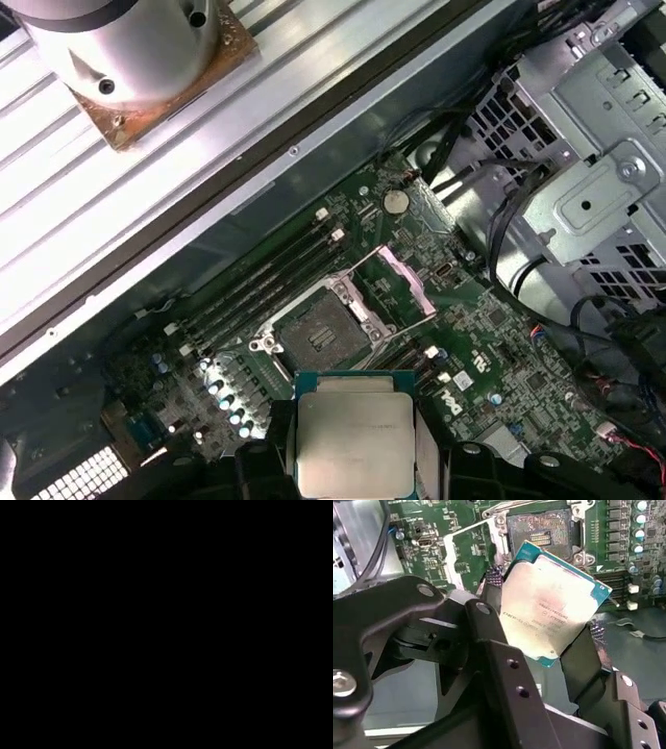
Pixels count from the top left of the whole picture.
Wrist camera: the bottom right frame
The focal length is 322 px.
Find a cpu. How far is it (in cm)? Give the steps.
Location: (552, 609)
Edge pixels: (502, 583), (581, 628)
Apparent span = sqrt((581 - 502)^2 + (628 - 583)^2) = 91 px
True span ≈ 4.2 cm
Distance from the camera = focal length * true span / apparent span = 322 * 4.2 / 91 = 14.9 cm
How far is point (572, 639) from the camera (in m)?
0.151
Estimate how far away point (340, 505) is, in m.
0.308
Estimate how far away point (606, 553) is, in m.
0.313
